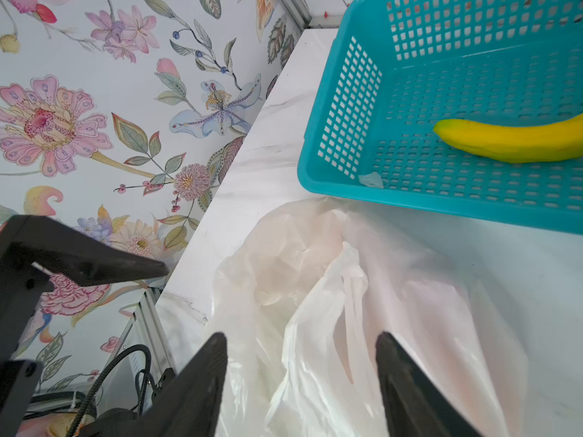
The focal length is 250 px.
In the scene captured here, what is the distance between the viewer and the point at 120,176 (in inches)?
19.87

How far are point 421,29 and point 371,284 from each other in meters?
0.316

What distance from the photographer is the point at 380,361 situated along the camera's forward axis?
0.299 feet

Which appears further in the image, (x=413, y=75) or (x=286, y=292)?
(x=413, y=75)

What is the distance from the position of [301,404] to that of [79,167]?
53.3 cm

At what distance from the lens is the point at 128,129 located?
478mm

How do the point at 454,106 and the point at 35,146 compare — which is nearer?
the point at 454,106

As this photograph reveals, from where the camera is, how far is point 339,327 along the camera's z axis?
0.187 meters

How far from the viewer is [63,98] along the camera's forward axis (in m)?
0.404

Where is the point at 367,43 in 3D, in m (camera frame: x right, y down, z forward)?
(0.107, -0.232, 0.334)

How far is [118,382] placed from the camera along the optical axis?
23.90 inches

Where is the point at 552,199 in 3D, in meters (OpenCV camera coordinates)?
(0.252, -0.017, 0.228)

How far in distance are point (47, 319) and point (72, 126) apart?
0.390 m

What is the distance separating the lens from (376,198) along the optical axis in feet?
0.746

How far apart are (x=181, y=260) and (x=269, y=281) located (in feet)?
1.351

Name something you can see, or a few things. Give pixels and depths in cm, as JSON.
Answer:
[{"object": "yellow banana", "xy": [537, 139], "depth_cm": 21.9}, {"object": "basket", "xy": [336, 113], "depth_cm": 31.6}]

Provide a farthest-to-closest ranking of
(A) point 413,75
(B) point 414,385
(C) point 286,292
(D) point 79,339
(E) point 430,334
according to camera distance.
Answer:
1. (D) point 79,339
2. (A) point 413,75
3. (C) point 286,292
4. (E) point 430,334
5. (B) point 414,385

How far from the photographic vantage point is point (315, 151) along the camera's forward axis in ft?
0.985
